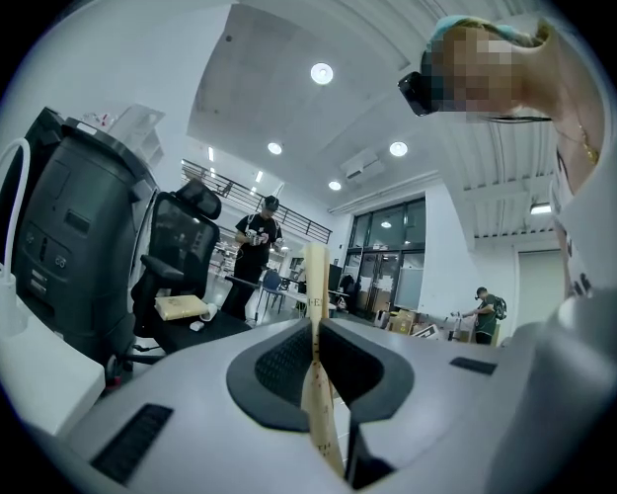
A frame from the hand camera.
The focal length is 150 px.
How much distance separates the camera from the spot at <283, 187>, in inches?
253.0 inches or so.
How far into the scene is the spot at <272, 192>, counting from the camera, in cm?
660.6 centimeters.
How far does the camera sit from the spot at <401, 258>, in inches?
173.5 inches, roughly.
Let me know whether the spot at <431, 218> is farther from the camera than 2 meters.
Yes.
